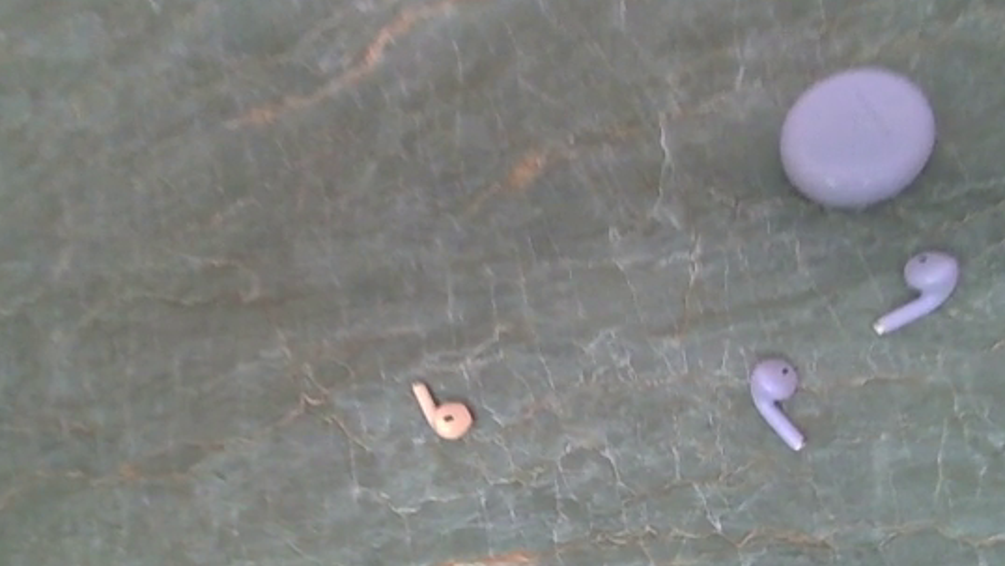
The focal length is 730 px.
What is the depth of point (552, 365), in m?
0.308
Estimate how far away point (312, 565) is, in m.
0.342
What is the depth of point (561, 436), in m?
0.302
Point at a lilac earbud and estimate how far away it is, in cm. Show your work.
Pixel: (931, 271)
Opposite edges: (904, 325), (942, 253)
Size in pixels = √((942 − 904)² + (325 − 253)²) = 81 px
Real size ≈ 2.7 cm
Distance from the camera = focal length × real size / size in pixels = 730 × 2.7 / 81 = 24.3 cm
